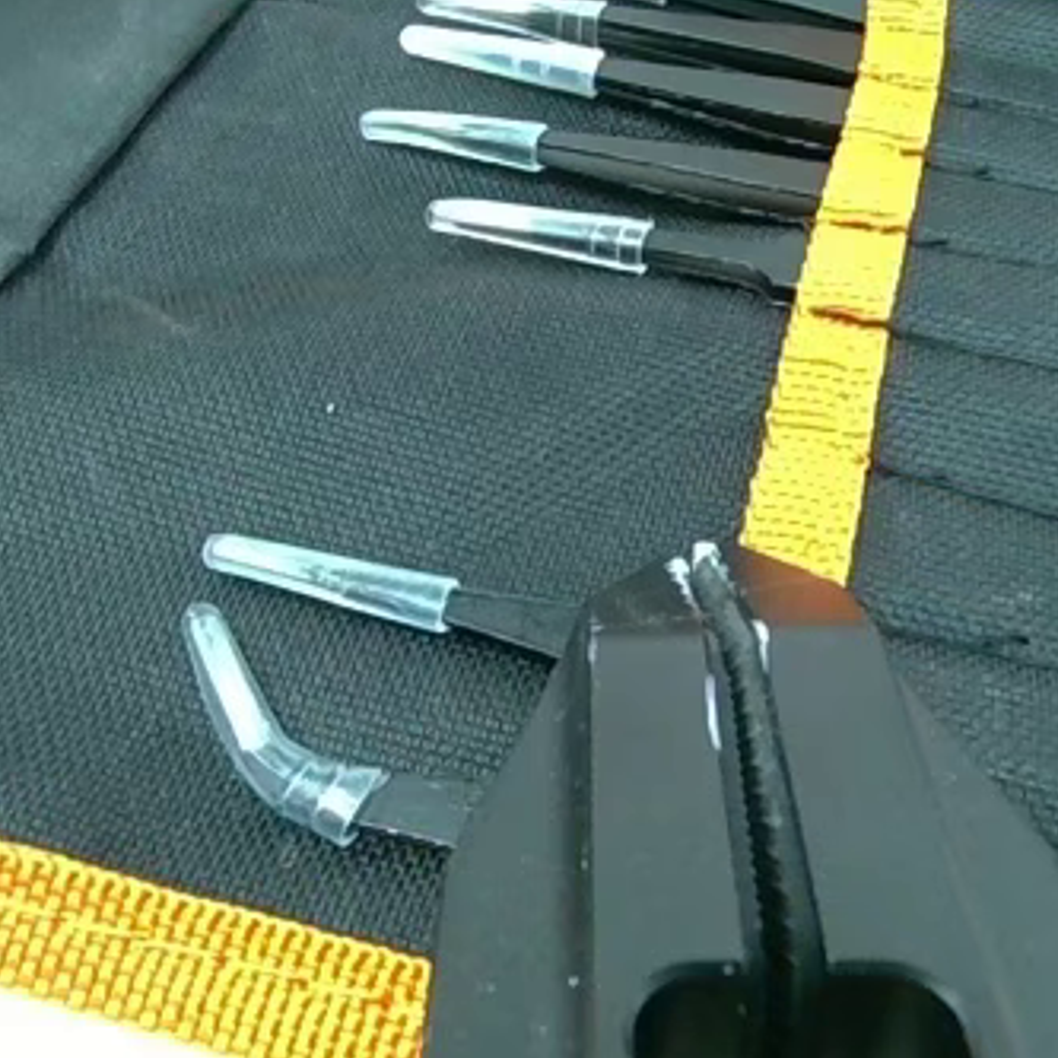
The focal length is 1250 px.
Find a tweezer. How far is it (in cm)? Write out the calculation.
Pixel: (748, 182)
Endpoints: (359, 126), (822, 192)
Size in the image = sqrt((822 - 359)^2 + (192 - 126)^2) = 468 px
True size ≈ 5.6 cm
Depth = focal length * true size / size in the image = 1250 * 5.6 / 468 = 15.0 cm
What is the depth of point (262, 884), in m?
0.098
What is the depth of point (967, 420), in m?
0.120
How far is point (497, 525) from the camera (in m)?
0.116
